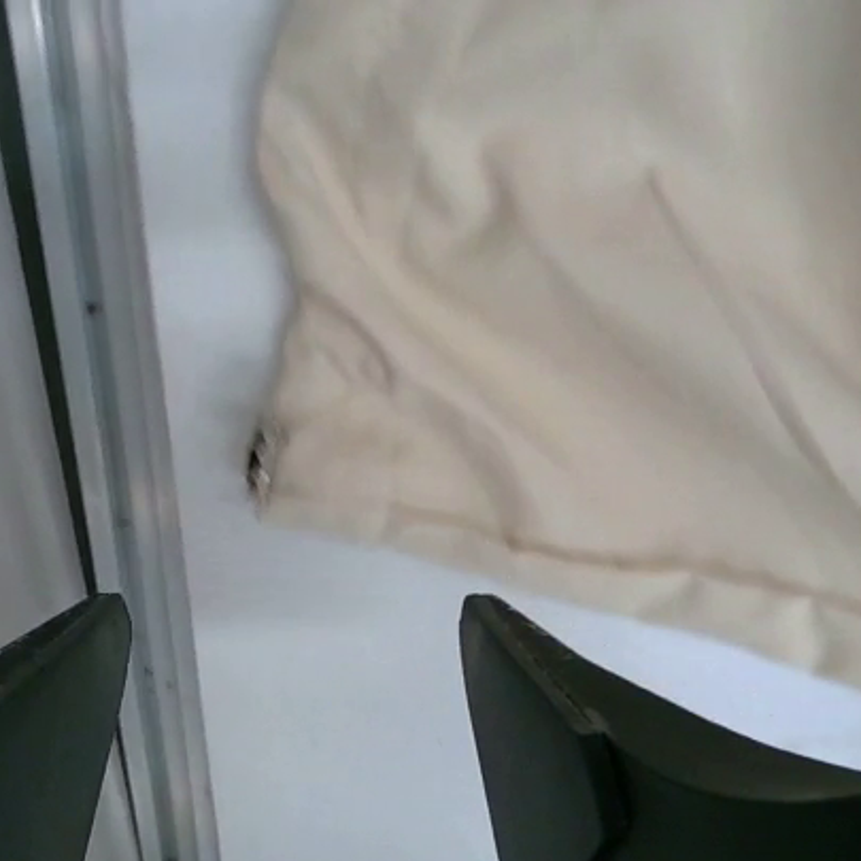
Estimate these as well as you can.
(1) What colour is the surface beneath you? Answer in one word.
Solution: White
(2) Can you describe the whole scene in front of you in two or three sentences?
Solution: I'm looking at a wrinkled beige cloth spread over a pale, smooth surface, with a seam running along its lower edge and a small frayed-looking dark patch at its corner. A silvery metal rail runs along the left side. My two dark gripper fingers reach in from the bottom of the view.
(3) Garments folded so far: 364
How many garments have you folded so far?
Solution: 364 garments
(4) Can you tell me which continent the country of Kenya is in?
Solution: Kenya is in Africa.
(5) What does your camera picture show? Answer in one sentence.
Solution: A piece of beige fabric with a stitched hem lies on a white surface, with dark gripper fingers at the bottom edge and a metal rail on the left.
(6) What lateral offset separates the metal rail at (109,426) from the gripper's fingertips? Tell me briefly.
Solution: Looks like 6.6 centimetres left.
